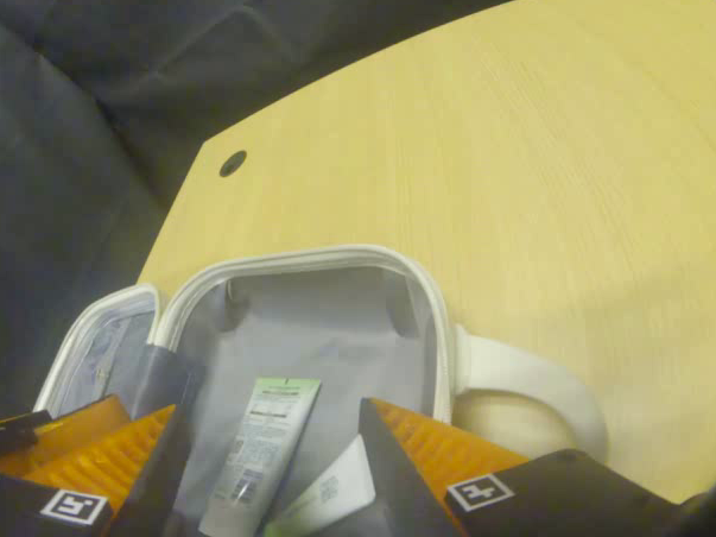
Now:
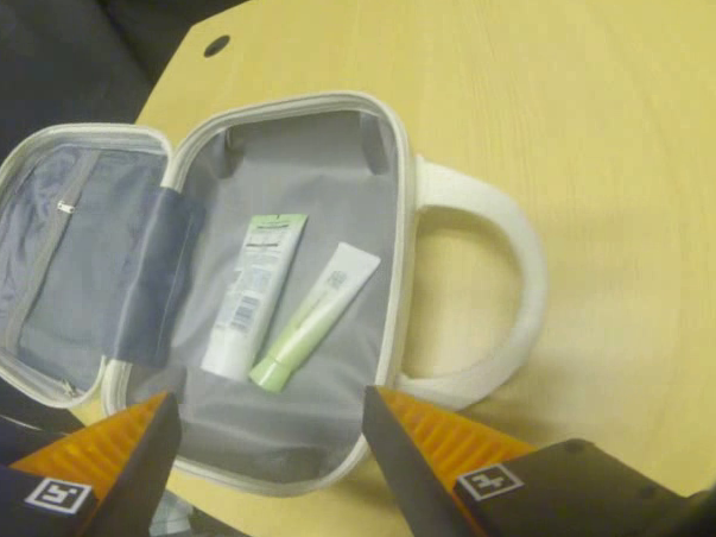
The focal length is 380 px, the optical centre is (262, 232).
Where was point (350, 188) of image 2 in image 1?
[374, 353]
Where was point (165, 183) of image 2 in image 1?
[155, 341]
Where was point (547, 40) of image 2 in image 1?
[582, 136]
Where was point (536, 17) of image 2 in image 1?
[563, 108]
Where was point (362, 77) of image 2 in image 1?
[379, 209]
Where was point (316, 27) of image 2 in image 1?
[324, 148]
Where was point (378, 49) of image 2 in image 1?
[394, 171]
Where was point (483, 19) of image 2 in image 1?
[508, 121]
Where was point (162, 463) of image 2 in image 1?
on the gripper
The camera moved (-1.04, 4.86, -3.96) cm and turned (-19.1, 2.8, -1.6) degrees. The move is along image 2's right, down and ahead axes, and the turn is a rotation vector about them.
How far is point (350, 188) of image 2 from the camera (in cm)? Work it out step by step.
In image 1: (374, 353)
Lens distortion: too large to triangulate
Depth ≈ 28.9 cm
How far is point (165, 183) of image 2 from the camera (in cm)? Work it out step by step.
In image 1: (155, 341)
Lens distortion: too large to triangulate
Depth ≈ 34.1 cm
